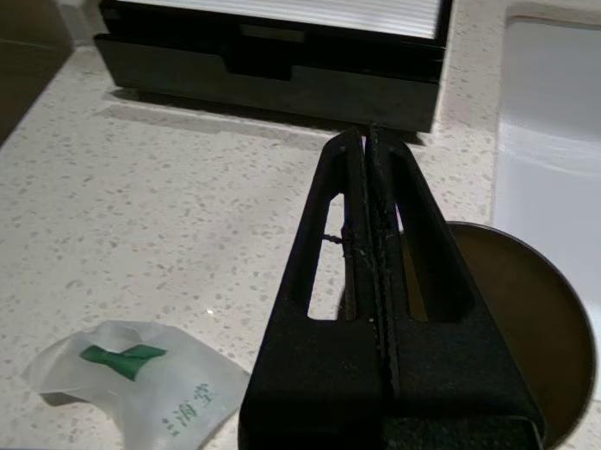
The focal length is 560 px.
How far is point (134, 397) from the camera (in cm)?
24.7
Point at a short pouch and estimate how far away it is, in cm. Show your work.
Location: (145, 383)
Edges: (69, 336), (217, 431)
Size in the image = sqrt((217 - 69)**2 + (431 - 336)**2) = 176 px
True size ~ 8.1 cm
Depth = focal length * true size / size in the image = 560 * 8.1 / 176 = 25.8 cm
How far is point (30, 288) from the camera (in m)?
0.30
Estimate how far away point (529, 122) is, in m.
0.47
